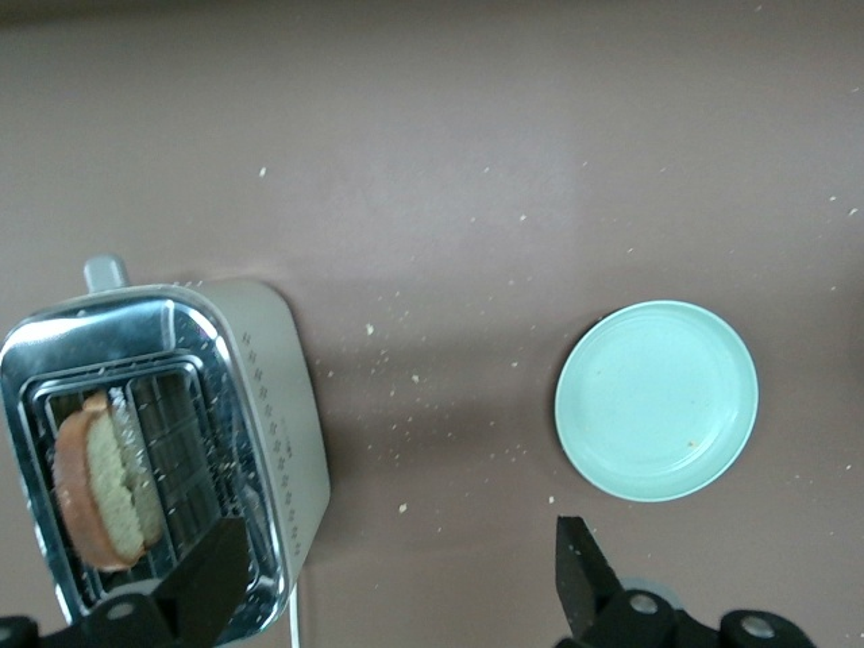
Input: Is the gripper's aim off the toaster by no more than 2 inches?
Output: no
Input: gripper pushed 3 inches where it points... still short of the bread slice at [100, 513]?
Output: yes
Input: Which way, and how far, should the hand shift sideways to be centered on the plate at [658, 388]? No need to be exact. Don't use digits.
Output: nine inches right
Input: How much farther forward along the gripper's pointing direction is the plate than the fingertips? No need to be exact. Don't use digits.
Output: fourteen inches
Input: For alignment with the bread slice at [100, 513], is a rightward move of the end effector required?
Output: no
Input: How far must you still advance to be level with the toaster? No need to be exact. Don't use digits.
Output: six inches
